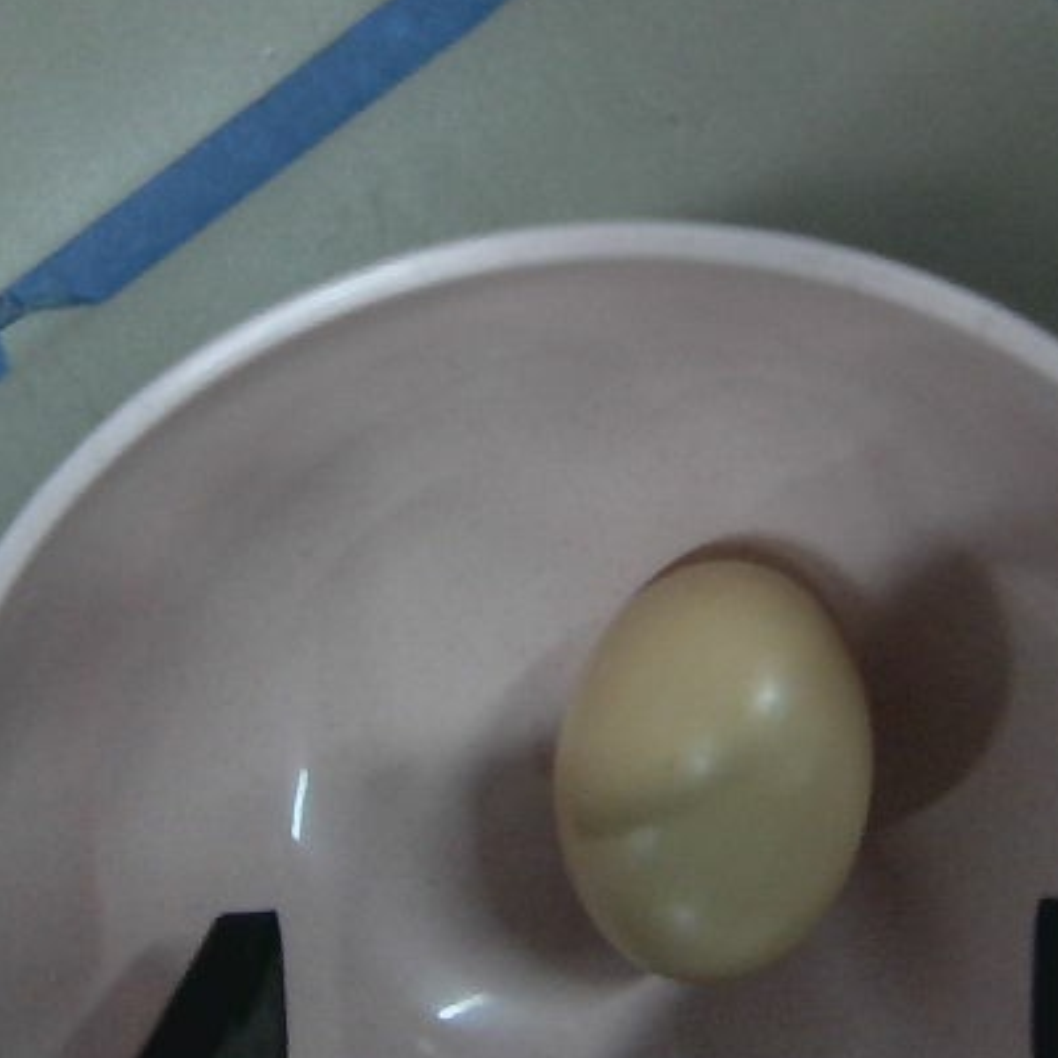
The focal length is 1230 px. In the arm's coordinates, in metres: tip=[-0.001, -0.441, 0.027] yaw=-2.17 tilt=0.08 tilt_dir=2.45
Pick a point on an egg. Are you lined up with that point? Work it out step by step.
Egg: at (714, 738)
Going straight down, the gripper lands at: (648, 938)
Gap right in the picture: about 0.009 m
Gap up in the picture: about 0.026 m
Picture right, in the arm's axes = (cos(yaw), sin(yaw)) = (cos(-2.17), sin(-2.17)) = (-0.564, -0.826)
Picture up, in the arm's axes = (-sin(yaw), cos(yaw)) = (0.826, -0.564)
Move = gap right * picture right + gap up * picture up = 0.009 * (-0.564, -0.826) + 0.026 * (0.826, -0.564) = (0.016, -0.022) m
New position = tip + move = (-0.001, -0.441) + (0.016, -0.022) = (0.015, -0.463) m
Distance to move = sqrt(0.016^2 + (-0.022)^2) = 0.027 m
Lined up (within 0.02 m)? 0.027 >= 0.02, so no
